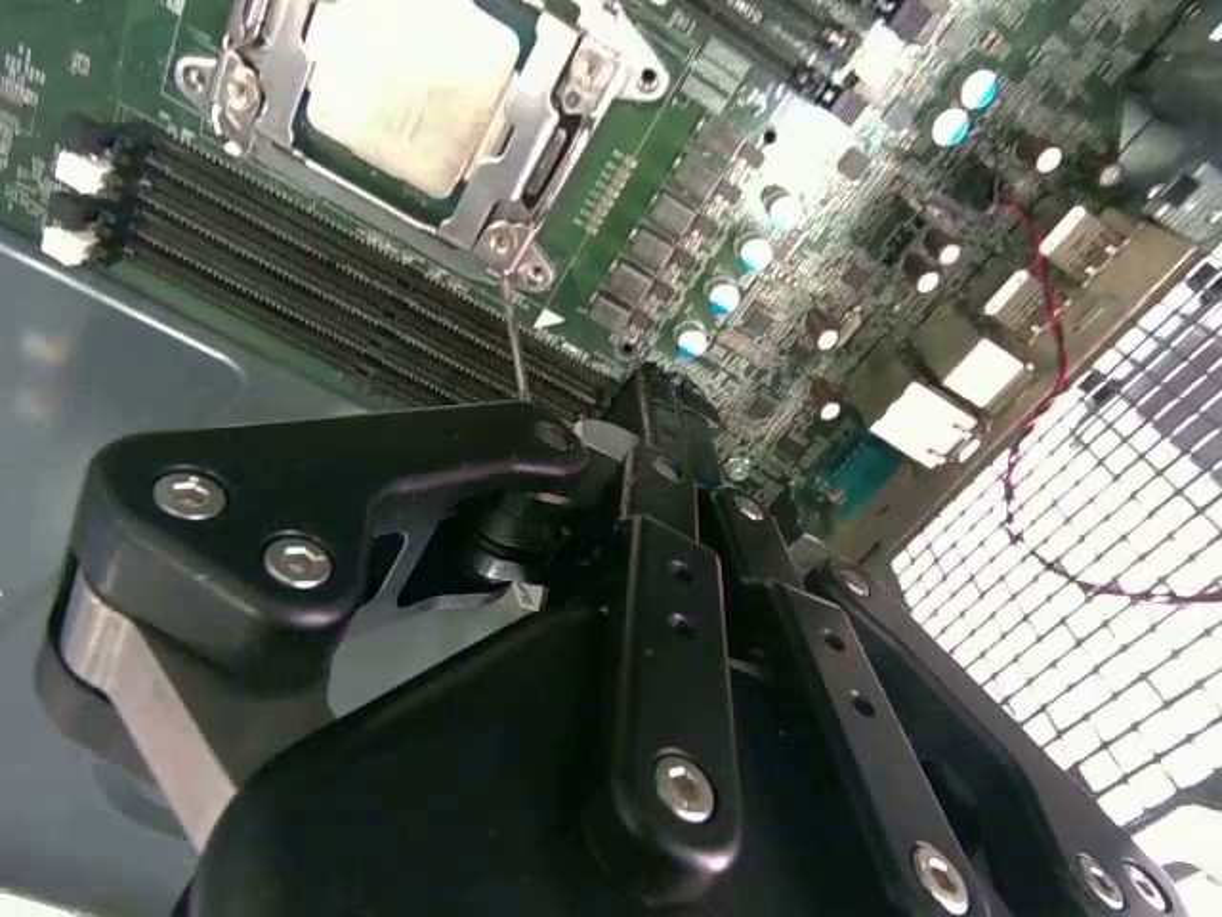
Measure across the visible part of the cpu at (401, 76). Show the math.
Real size ≈ 4.4 cm
Edge pixels: (310, 34), (492, 119)
Size in pixels = √((492 − 310)² + (119 − 34)²) = 201 px
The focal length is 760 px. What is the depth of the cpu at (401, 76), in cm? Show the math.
Distance = focal length × real size / size in pixels = 760 × 4.4 / 201 = 16.6 cm
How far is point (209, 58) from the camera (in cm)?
17.8
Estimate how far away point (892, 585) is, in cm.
19.8
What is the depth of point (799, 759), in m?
0.079
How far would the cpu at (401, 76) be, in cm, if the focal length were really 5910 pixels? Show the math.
Distance = focal length × real size / size in pixels = 5910 × 4.4 / 201 = 129.4 cm
